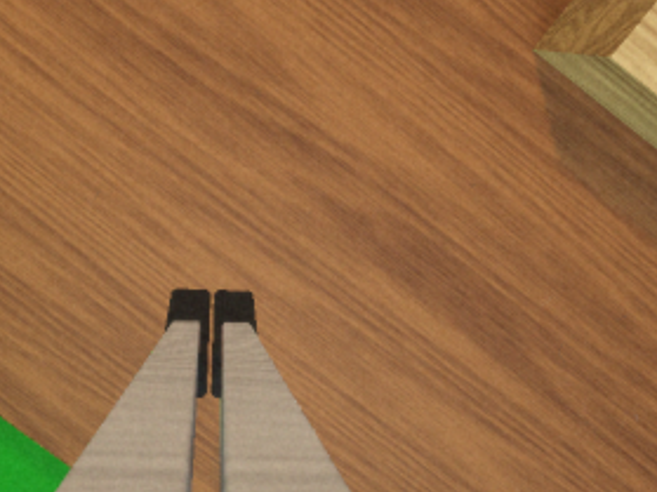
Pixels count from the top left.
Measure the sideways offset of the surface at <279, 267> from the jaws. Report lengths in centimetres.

2.2 centimetres to the right

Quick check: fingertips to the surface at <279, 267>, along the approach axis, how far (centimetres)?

roughly 12.3 centimetres

